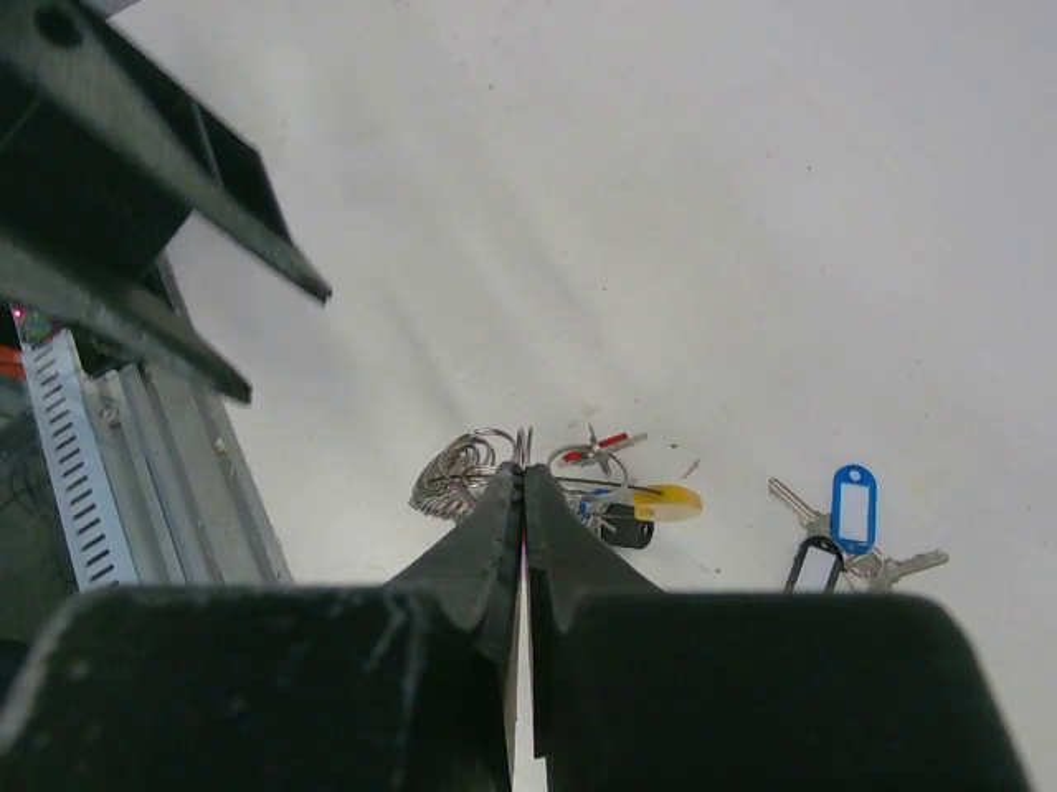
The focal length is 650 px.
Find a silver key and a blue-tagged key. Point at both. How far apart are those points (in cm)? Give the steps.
Silver key: pixel (816, 523), depth ≈ 34.4 cm
Blue-tagged key: pixel (853, 518), depth ≈ 34.1 cm
Gap across the image ≈ 1.8 cm
Depth gap = 34.4 - 34.1 = 0.3 cm
Distance = sqrt(gap across the image^2 + depth gap^2) = sqrt(1.8^2 + 0.3^2) = 1.8 cm
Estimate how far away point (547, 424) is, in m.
0.387
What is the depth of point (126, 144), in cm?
15.1
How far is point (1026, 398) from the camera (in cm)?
35.1
